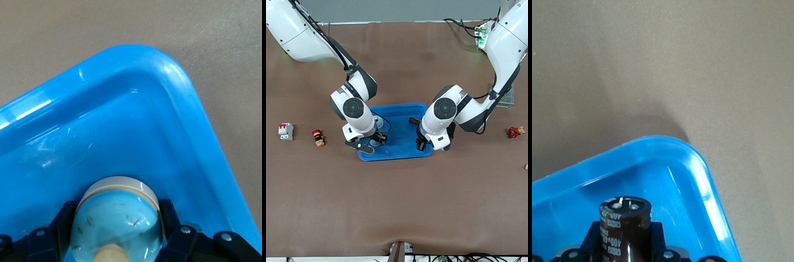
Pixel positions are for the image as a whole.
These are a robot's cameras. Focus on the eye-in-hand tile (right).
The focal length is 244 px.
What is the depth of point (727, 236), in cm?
16.4
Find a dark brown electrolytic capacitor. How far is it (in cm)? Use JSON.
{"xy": [626, 241], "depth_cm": 12.9}
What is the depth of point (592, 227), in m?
0.15
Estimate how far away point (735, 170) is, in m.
0.19
